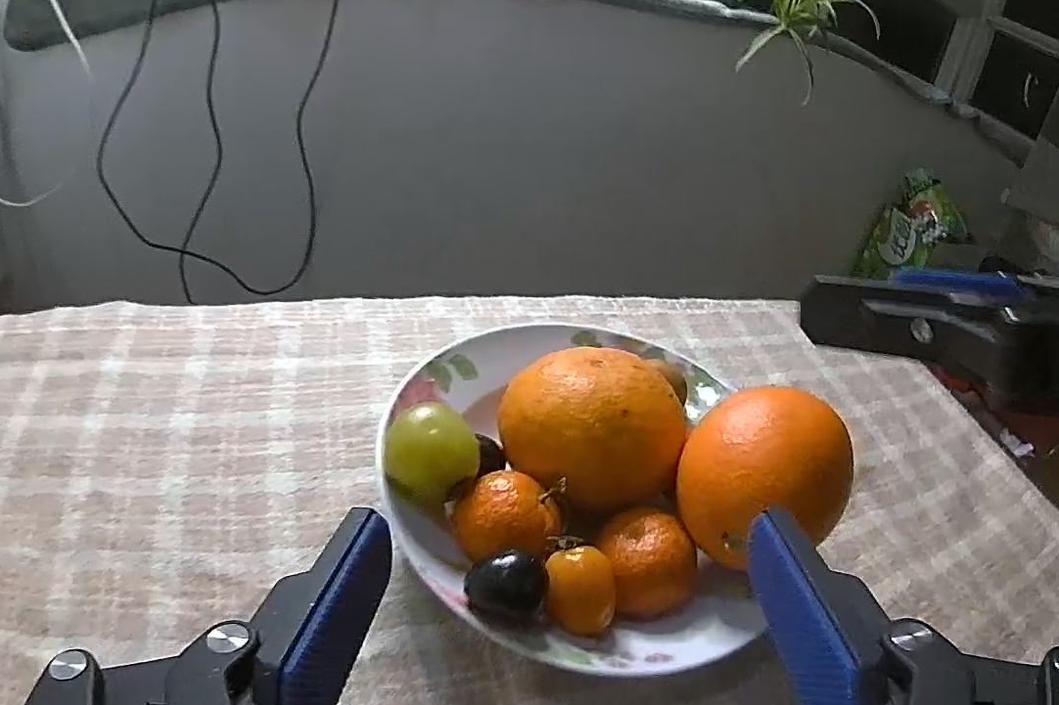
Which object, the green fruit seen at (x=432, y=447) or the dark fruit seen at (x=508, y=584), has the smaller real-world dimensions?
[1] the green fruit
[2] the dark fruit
[2]
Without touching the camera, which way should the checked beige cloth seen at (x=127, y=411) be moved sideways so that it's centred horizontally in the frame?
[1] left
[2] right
[2]
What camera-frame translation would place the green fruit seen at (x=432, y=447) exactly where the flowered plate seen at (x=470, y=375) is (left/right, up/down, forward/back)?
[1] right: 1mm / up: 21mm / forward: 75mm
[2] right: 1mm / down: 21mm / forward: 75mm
[1]
